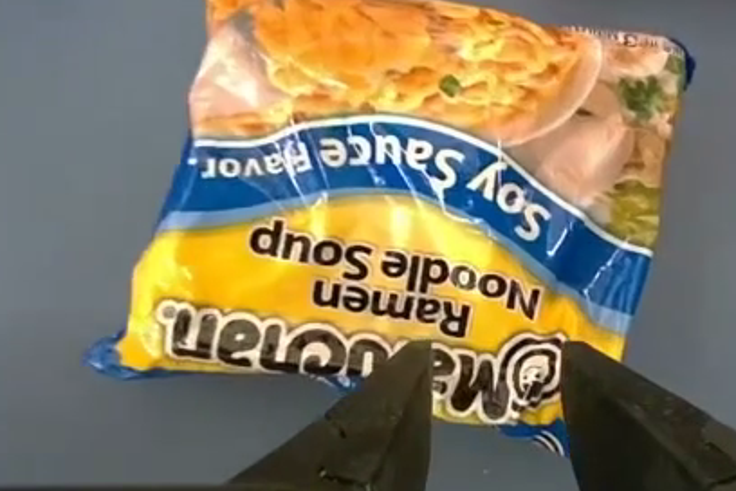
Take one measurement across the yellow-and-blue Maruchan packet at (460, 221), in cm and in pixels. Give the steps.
Actual size ≈ 11.1 cm
Edges: (180, 162), (650, 261)
Size in pixels = √((650 − 180)² + (261 − 162)²) = 480 px
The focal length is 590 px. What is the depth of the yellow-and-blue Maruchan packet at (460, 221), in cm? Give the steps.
Distance = focal length × actual size ÷ size in pixels = 590 × 11.1 ÷ 480 = 13.6 cm
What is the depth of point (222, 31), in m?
0.133
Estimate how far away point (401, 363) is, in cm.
9.4
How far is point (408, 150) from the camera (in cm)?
13.2
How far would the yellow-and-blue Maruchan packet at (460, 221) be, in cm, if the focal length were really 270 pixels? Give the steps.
Distance = focal length × actual size ÷ size in pixels = 270 × 11.1 ÷ 480 = 6.2 cm
